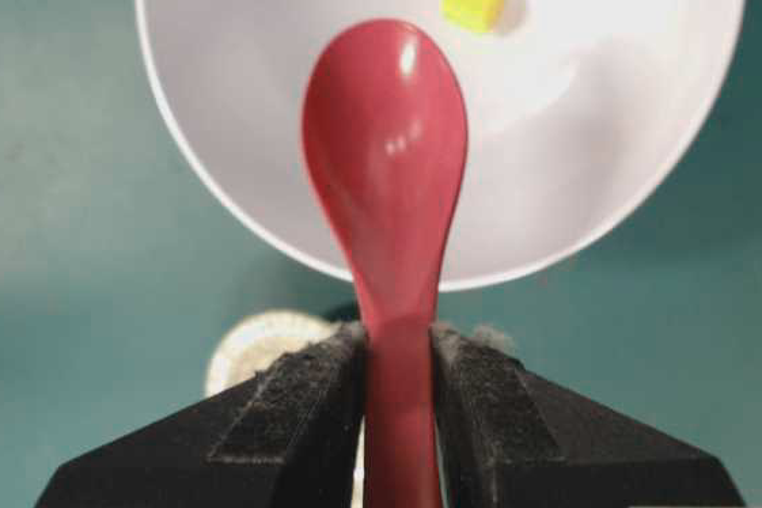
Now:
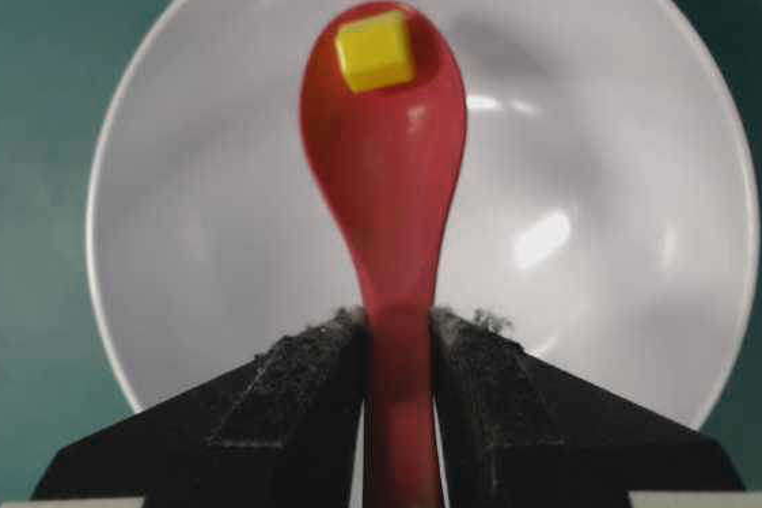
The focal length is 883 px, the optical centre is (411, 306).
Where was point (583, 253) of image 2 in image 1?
out of view
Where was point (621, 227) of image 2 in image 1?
out of view
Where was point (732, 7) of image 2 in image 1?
out of view
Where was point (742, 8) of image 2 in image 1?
out of view
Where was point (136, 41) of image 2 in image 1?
out of view
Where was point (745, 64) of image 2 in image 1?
out of view
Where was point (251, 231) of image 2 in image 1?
out of view
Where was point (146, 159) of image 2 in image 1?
out of view
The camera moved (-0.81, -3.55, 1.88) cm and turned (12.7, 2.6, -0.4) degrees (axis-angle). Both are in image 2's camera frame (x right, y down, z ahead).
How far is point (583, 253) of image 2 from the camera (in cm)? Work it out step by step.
Match in image 1: out of view, so can't triangulate
Estimated depth ≈ 24.1 cm
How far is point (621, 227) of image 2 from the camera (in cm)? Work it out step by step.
Match in image 1: out of view, so can't triangulate
Estimated depth ≈ 23.1 cm
